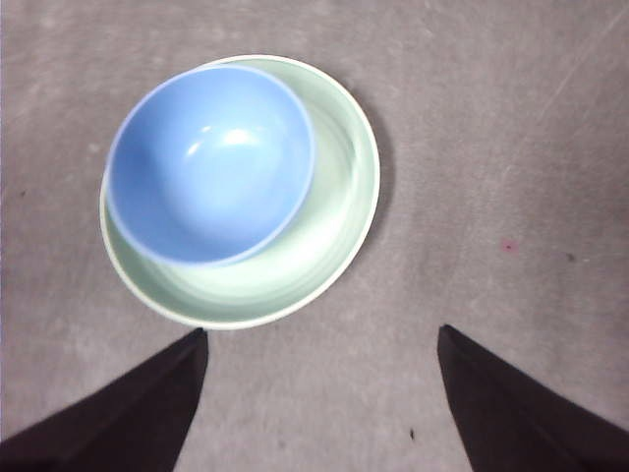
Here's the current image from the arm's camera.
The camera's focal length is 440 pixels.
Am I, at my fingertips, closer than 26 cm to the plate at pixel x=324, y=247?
yes

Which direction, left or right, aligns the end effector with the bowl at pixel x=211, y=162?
left

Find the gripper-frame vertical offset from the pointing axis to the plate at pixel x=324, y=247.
down by 5 cm

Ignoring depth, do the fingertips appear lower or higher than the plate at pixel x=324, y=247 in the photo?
lower

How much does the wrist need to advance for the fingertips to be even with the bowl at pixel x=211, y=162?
24 cm

